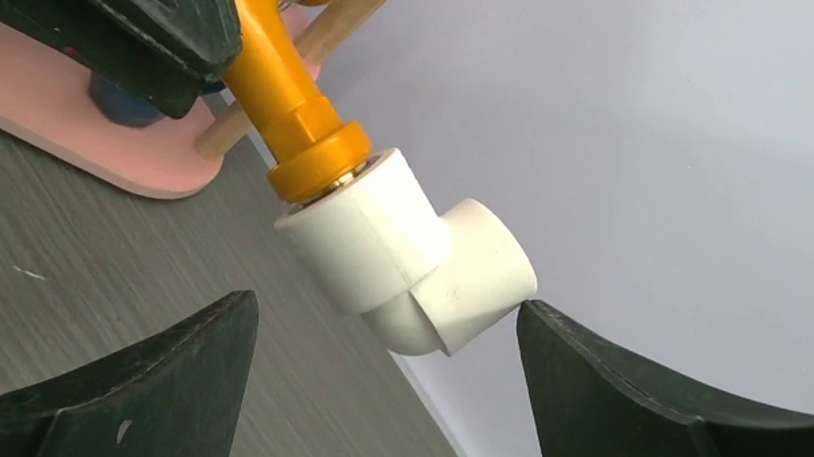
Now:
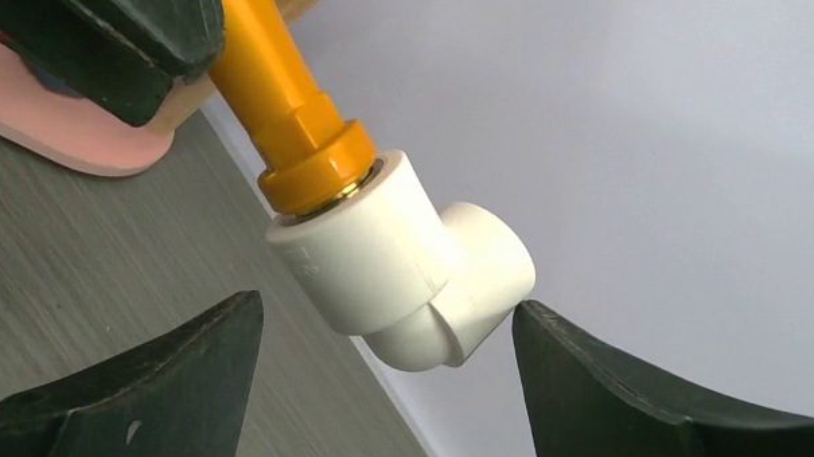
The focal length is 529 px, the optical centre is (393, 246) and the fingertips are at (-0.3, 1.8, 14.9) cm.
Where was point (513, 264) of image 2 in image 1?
[508, 256]
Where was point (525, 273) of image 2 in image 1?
[522, 271]
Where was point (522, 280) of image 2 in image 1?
[520, 277]
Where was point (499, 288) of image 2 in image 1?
[496, 278]
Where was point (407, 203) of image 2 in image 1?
[396, 192]
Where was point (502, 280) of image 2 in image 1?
[498, 270]
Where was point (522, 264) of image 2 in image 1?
[519, 262]
